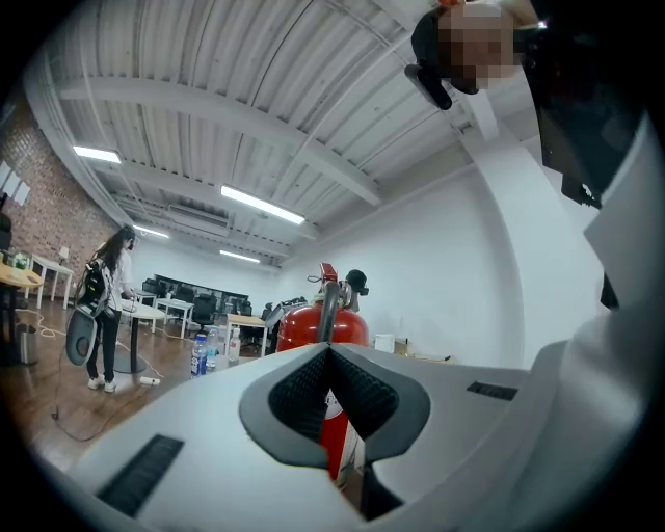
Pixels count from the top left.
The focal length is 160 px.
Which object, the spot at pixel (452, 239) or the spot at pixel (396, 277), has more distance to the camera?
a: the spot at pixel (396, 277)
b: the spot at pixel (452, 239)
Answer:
a: the spot at pixel (396, 277)
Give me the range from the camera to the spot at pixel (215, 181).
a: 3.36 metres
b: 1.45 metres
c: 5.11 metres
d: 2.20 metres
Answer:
d: 2.20 metres
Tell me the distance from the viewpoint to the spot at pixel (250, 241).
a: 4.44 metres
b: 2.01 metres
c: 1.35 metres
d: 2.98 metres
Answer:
a: 4.44 metres
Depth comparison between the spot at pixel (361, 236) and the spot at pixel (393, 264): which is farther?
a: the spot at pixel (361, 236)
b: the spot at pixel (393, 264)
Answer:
a: the spot at pixel (361, 236)
